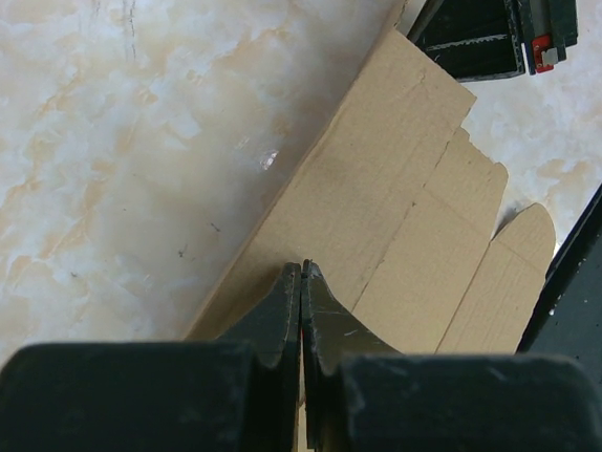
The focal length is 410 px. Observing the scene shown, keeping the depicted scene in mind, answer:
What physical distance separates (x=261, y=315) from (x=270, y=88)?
18.7 cm

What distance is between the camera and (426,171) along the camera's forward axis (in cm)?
17.2

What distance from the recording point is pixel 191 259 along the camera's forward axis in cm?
22.7

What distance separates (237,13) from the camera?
24.8 centimetres

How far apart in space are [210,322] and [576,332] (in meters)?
0.284

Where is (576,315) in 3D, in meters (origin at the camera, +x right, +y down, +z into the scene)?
(0.203, 0.066, 0.300)

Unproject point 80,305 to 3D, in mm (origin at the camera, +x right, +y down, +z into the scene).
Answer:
(-113, 41, 208)

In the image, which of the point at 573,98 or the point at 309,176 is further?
the point at 573,98

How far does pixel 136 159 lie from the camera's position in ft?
0.733

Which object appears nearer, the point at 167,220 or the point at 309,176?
the point at 309,176

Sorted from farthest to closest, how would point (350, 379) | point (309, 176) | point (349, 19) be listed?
point (349, 19)
point (309, 176)
point (350, 379)

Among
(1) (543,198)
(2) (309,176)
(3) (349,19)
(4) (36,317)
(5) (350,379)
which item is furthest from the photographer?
(1) (543,198)

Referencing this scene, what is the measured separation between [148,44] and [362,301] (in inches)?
7.72

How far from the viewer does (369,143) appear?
0.165 m

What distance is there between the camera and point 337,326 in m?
0.088

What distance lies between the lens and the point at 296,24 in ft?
0.851

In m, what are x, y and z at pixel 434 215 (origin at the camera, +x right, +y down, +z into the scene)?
(0.089, -0.007, 0.272)

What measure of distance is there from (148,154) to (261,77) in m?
0.083

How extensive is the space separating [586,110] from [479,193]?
0.139 meters

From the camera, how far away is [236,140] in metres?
0.241

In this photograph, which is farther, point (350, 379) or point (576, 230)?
point (576, 230)

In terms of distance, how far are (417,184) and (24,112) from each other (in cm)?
20.0

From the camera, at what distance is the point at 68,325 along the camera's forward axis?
20.6cm
